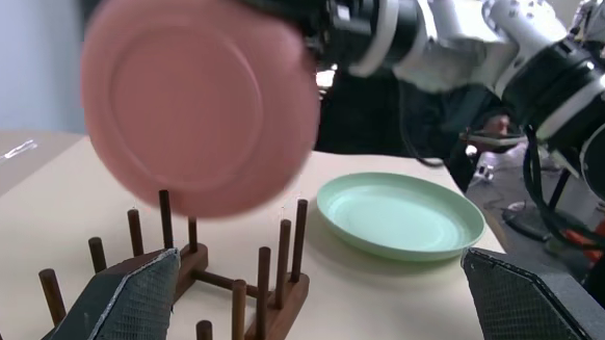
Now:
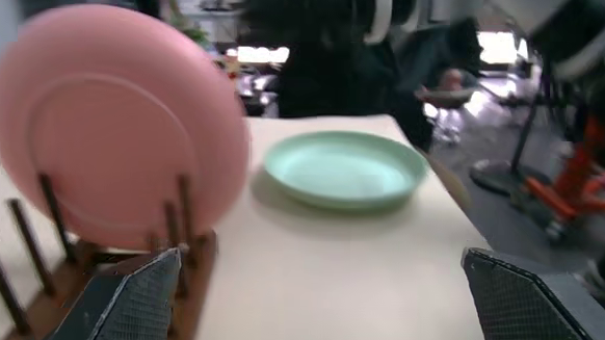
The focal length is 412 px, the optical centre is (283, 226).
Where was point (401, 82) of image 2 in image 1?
[447, 122]
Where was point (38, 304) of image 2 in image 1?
hidden
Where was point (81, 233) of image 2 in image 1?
hidden
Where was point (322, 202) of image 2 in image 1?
[376, 250]
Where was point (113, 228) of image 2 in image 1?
hidden
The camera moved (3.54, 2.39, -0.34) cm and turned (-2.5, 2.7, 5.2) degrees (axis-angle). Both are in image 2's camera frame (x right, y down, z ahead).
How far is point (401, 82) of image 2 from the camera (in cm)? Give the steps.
Match in image 1: (447, 122)
Lens distortion: small
Corrected for the turn = (447, 122) rotated by (2.5, -2.7, -5.2) degrees = (416, 91)
Shift in x = 416 - 401 = 15 px
Pixels from centre = 416 - 283 = 133 px
Depth = (focal length * move right - pixels from centre * move ahead) / shift = (412 * 3.54 - 133 * (-0.34)) / 15 = (1458.48 - (-45.22)) / 15 = 1503.7 / 15 = 100.2 cm
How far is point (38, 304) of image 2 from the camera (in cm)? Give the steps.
Match in image 1: hidden, so can't triangulate
Depth: about 28.1 cm
